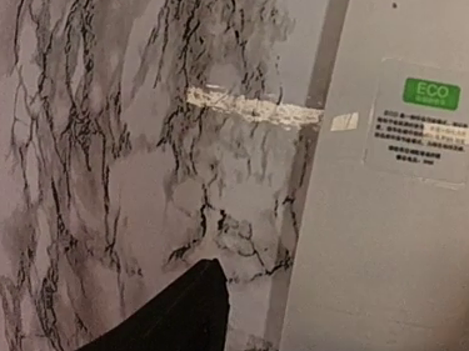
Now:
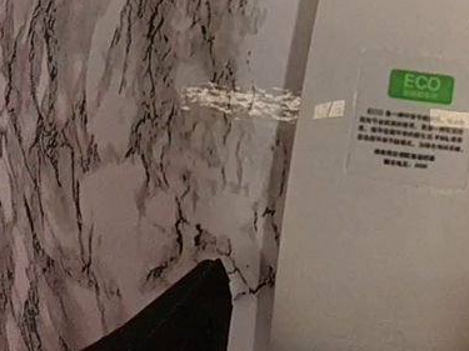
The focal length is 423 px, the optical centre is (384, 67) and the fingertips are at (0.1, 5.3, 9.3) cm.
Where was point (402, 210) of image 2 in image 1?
[410, 201]
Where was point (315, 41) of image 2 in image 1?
[341, 50]
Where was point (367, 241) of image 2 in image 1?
[377, 227]
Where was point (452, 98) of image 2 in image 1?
[457, 104]
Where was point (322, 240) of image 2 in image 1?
[338, 225]
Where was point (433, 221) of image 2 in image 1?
[436, 212]
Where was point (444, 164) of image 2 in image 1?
[448, 161]
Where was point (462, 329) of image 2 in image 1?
[457, 313]
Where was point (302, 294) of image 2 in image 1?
[313, 275]
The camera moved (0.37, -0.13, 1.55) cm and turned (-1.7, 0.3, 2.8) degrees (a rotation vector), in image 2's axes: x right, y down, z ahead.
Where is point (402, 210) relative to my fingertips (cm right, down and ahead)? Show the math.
Match in image 1: (410, 201)
Lens distortion: small
Corrected for the turn = (410, 201) rotated by (1.7, -0.3, -2.8) degrees = (414, 186)
Parallax in y = 186 - 210 = -24 px
Pixels from centre = 186 - 67 = 119 px
Depth = (focal length * move down - pixels from centre * move ahead) / parallax = (423 * (-0.13) - 119 * 1.55) / (-24) = (-54.99 - 184.45) / (-24) = -239.44 / (-24) = 10.0 cm
Right of the camera = (x - centre x) * depth / focal length = (402 - 384) * 10.0 / 423 = 0.4 cm
Down from the camera = (y - centre y) * depth / focal length = (210 - 67) * 10.0 / 423 = 3.4 cm
Offset = (right, down, depth) - fingertips = (0.4, 3.4, 10.0) - (0.1, 5.3, 9.3) = (0.3, -1.9, 0.7) cm
Between the fingers? maybe
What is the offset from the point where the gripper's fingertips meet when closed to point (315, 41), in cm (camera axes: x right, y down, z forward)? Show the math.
Match in image 1: (341, 50)
Lens distortion: small
Corrected for the turn = (341, 50) rotated by (1.7, -0.3, -2.8) degrees = (338, 40)
Parallax in x = 338 - 315 = 23 px
Pixels from centre = 338 - 384 = -46 px
Depth = (focal length * move right - pixels from centre * move ahead) / parallax = (423 * 0.37 - (-46) * 1.55) / 23 = (156.51 - (-71.3)) / 23 = 227.81 / 23 = 9.9 cm
Right of the camera = (x - centre x) * depth / focal length = (315 - 384) * 9.9 / 423 = -1.6 cm
Down from the camera = (y - centre y) * depth / focal length = (41 - 67) * 9.9 / 423 = -0.6 cm
Offset = (right, down, depth) - fingertips = (-1.6, -0.6, 9.9) - (0.1, 5.3, 9.3) = (-1.7, -5.9, 0.6) cm
Between the fingers? no
